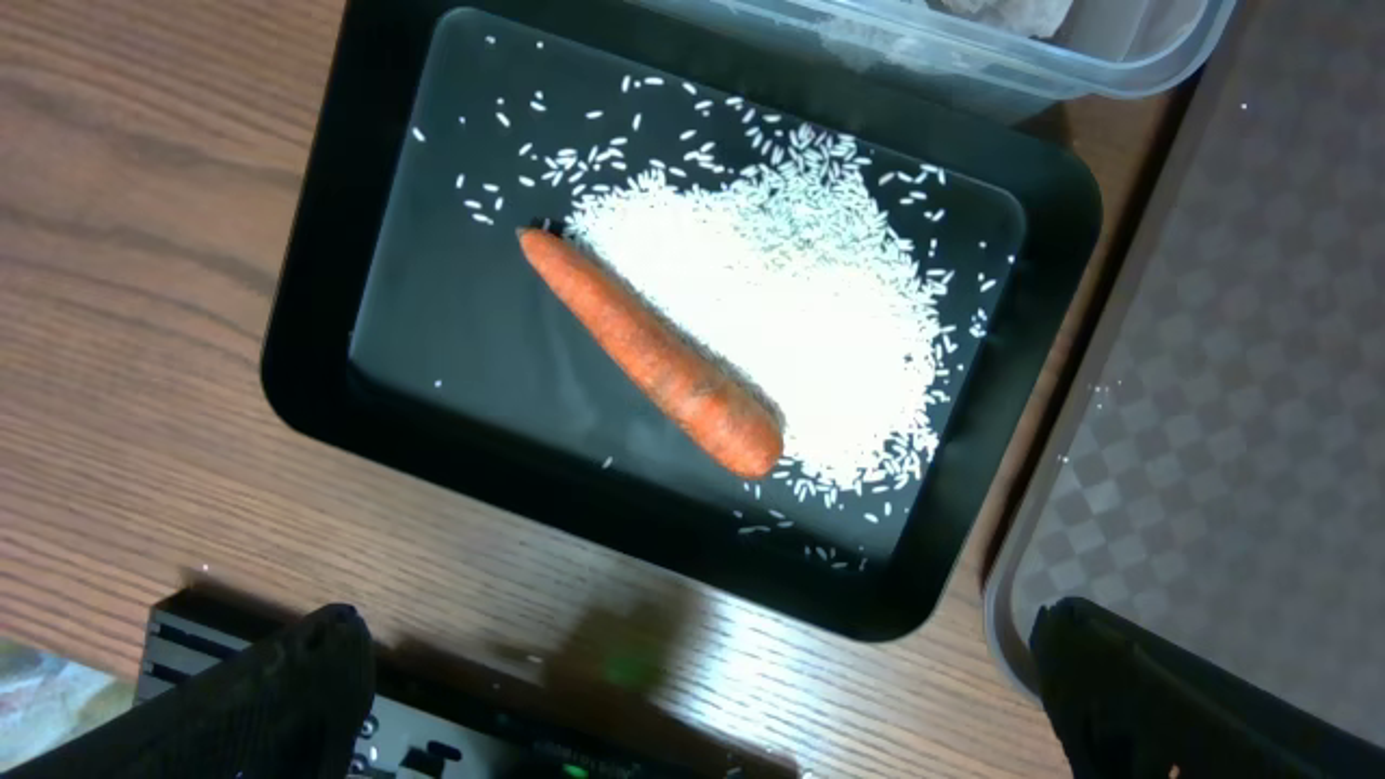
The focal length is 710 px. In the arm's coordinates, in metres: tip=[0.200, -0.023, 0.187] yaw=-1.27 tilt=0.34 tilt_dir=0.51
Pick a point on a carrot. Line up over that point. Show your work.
Carrot: pixel (728, 423)
Going straight down, the gripper lands at: (728, 423)
Offset right in the image: about 0.000 m
Offset up in the image: about 0.001 m
Image right, in the arm's axes = (cos(yaw), sin(yaw)) = (cos(-1.27), sin(-1.27)) = (0.296, -0.955)
Image up, in the arm's axes = (-sin(yaw), cos(yaw)) = (0.955, 0.296)
Move = offset right * image right + offset up * image up = 0.000 * (0.296, -0.955) + 0.001 * (0.955, 0.296) = (0.001, 0.000) m
New position = tip + move = (0.200, -0.023) + (0.001, 0.000) = (0.201, -0.023) m
Length of the move = sqrt(0.001^2 + 0.000^2) = 0.001 m
Already lined up (within 0.02 m)? 0.001 < 0.02, so yes
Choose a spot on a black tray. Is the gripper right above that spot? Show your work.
Black tray: pixel (412, 355)
Going straight down, the gripper lands at: (728, 423)
Offset right in the image: about -0.136 m
Offset up in the image: about 0.022 m
Image right, in the arm's axes = (cos(yaw), sin(yaw)) = (cos(-1.27), sin(-1.27)) = (0.296, -0.955)
Image up, in the arm's axes = (-sin(yaw), cos(yaw)) = (0.955, 0.296)
Move = offset right * image right + offset up * image up = -0.136 * (0.296, -0.955) + 0.022 * (0.955, 0.296) = (-0.019, 0.136) m
New position = tip + move = (0.200, -0.023) + (-0.019, 0.136) = (0.181, 0.113) m
Length of the move = sqrt((-0.019)^2 + 0.136^2) = 0.137 m
Lined up (within 0.02 m)? 0.137 >= 0.02, so no
